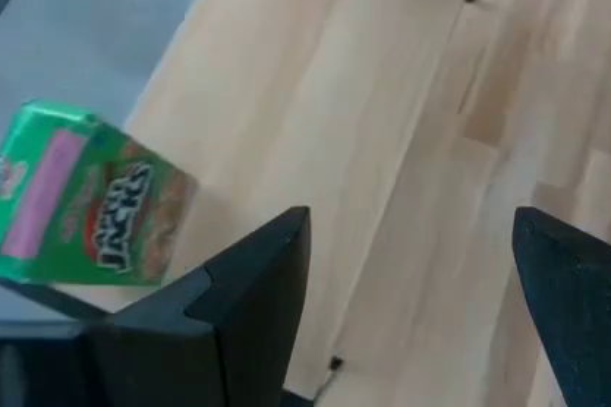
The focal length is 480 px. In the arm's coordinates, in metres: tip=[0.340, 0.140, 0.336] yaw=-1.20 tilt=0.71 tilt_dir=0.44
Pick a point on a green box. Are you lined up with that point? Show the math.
Green box: pixel (66, 193)
Going straight down, the gripper lands at: (413, 302)
Error right in the image ≈ -0.149 m
Error up in the image ≈ 0.033 m
Image right, in the arm's axes = (cos(yaw), sin(yaw)) = (cos(-1.20), sin(-1.20)) = (0.362, -0.932)
Image up, in the arm's axes = (-sin(yaw), cos(yaw)) = (0.932, 0.362)
Move = error right * image right + error up * image up = -0.149 * (0.362, -0.932) + 0.033 * (0.932, 0.362) = (-0.023, 0.151) m
New position = tip + move = (0.340, 0.140) + (-0.023, 0.151) = (0.317, 0.291) m
Length of the move = sqrt((-0.023)^2 + 0.151^2) = 0.153 m
Lined up (within 0.02 m)? 0.153 >= 0.02, so no
